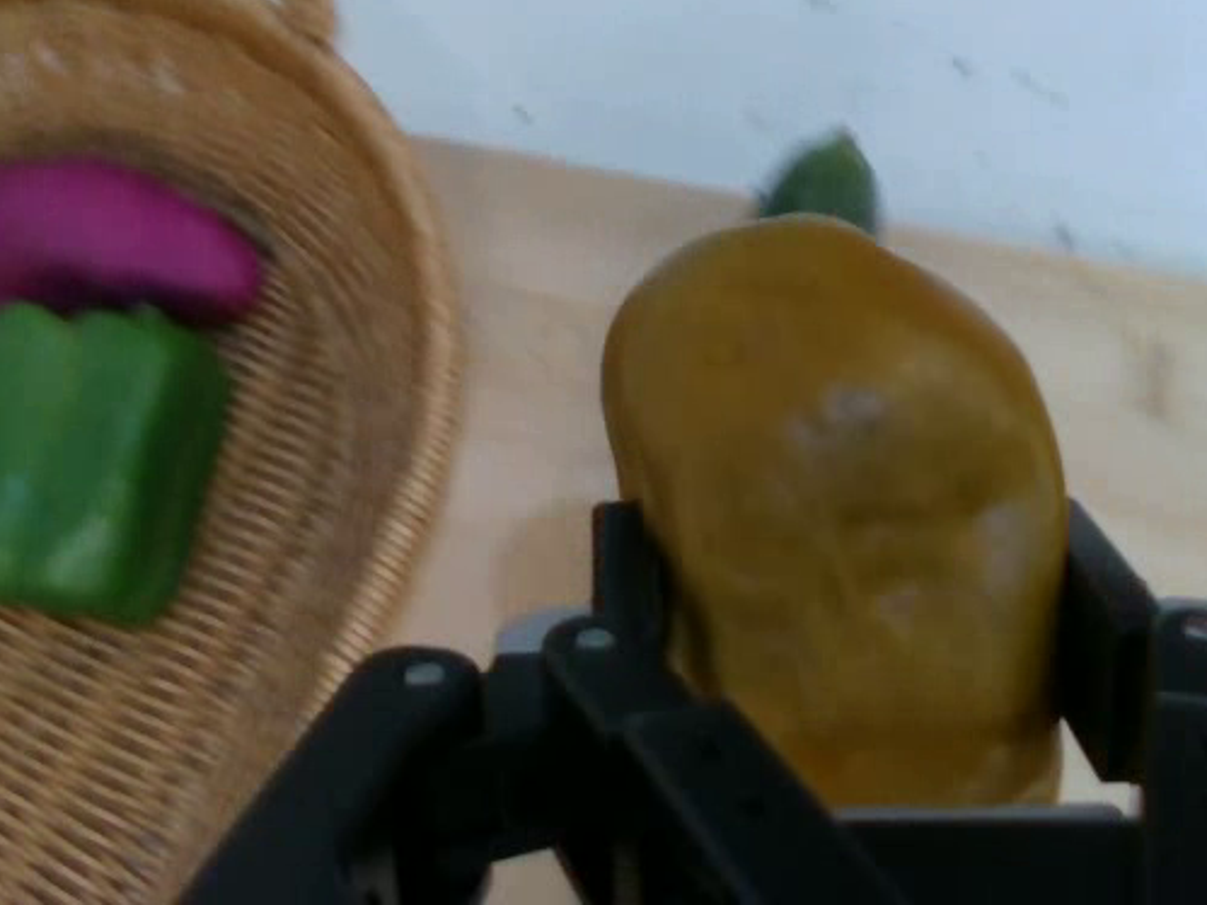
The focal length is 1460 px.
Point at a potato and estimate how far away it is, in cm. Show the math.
Location: (835, 502)
Endpoints: (643, 513), (1067, 506)
Span in pixels = √((1067 − 643)² + (513 − 506)²) = 424 px
True span ≈ 4.7 cm
Depth = focal length × true span / span in pixels = 1460 × 4.7 / 424 = 16.2 cm
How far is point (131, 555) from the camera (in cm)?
39.7
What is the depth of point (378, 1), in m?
0.51
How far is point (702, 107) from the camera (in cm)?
48.2
